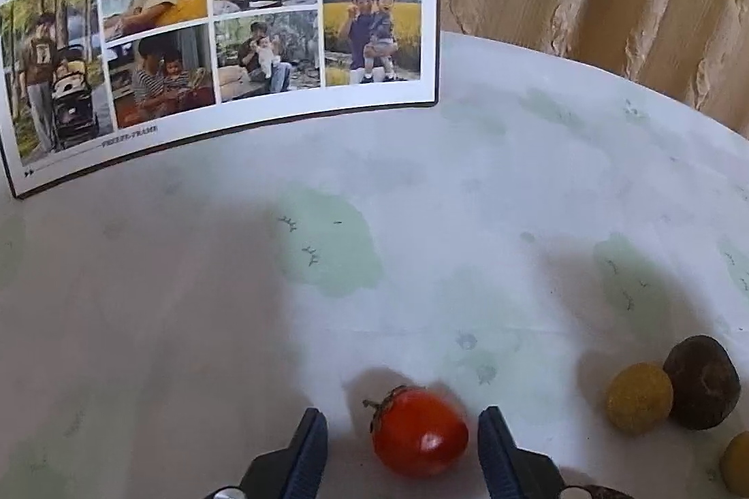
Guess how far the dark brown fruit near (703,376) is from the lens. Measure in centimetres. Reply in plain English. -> The camera is separated from the dark brown fruit near (703,376) by 13.4 cm.
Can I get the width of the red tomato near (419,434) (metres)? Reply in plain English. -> A gripper closing on the red tomato near (419,434) needs an opening of about 0.025 m.
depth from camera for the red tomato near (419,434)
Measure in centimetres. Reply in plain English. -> In camera coordinates, the red tomato near (419,434) has a depth of 11.0 cm.
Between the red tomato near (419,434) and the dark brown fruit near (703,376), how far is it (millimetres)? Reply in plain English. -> A straight line from the dark brown fruit near (703,376) to the red tomato near (419,434) would be 118 mm long.
